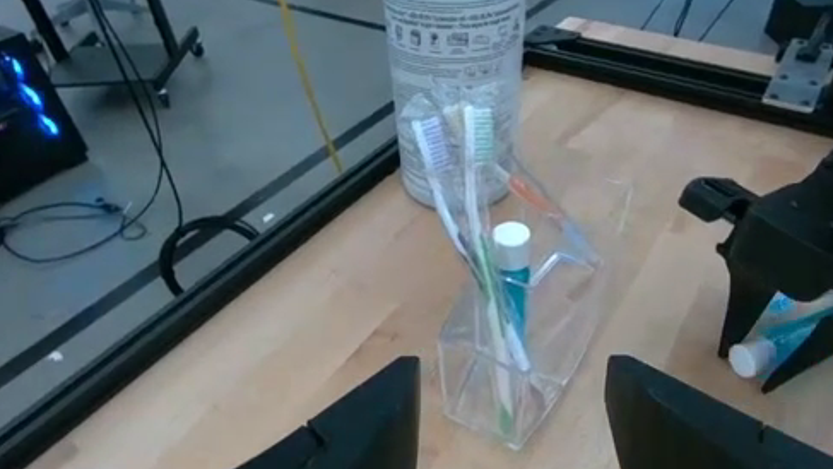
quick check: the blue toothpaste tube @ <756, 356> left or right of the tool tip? right
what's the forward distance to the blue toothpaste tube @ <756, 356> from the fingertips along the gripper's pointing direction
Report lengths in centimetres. 20.9 centimeters
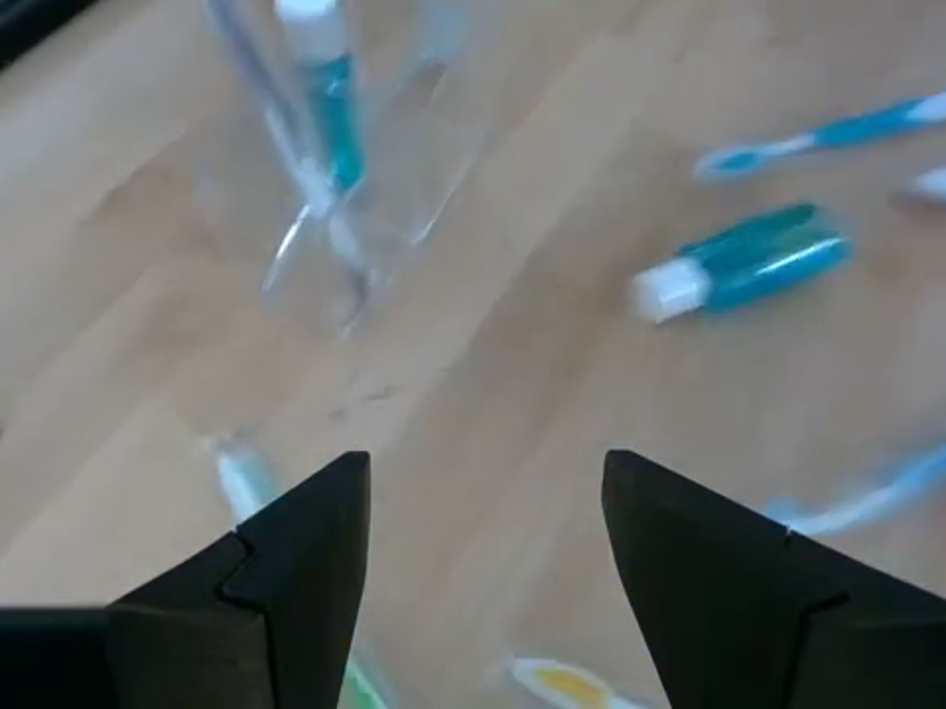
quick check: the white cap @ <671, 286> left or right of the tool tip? right
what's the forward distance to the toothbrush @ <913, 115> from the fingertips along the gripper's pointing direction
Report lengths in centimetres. 24.1 centimeters
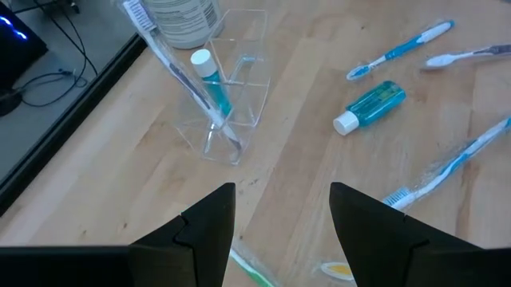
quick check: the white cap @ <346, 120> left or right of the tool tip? right
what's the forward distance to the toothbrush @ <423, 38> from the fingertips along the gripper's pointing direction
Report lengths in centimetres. 28.5 centimeters
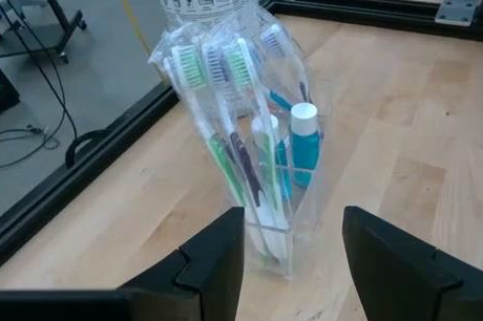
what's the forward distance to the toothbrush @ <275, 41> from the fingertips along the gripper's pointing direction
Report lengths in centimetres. 15.0 centimeters
